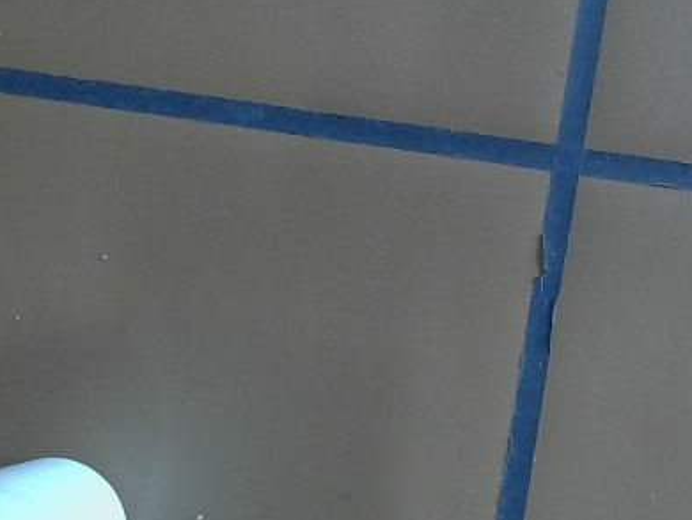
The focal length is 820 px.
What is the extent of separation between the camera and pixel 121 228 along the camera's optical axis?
324mm

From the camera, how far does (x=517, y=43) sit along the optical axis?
11.81 inches

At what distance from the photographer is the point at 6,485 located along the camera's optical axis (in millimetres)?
280

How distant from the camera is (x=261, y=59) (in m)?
0.313

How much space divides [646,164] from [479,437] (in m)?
0.119

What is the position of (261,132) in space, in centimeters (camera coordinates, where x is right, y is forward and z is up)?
(-3.2, 31.4, 4.9)

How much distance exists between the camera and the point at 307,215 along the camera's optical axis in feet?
1.028

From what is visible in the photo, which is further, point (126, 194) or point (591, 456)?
point (126, 194)

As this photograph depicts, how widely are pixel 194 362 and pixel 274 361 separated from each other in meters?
0.031

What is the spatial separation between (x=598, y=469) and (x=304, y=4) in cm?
20.7

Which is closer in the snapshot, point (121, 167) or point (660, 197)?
point (660, 197)

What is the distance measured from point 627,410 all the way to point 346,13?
7.16 inches

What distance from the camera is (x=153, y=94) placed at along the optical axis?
319mm

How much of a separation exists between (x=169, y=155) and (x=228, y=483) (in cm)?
12.9

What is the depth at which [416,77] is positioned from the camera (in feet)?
1.003

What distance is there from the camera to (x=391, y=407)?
31.2 centimetres

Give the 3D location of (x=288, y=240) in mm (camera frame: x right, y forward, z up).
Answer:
(-22, 315, 7)

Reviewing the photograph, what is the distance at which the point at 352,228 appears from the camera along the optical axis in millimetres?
311

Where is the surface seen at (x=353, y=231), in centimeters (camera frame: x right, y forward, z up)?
(0.3, 31.1, 1.1)

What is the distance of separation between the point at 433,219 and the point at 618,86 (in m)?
0.084

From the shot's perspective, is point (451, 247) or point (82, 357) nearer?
point (451, 247)
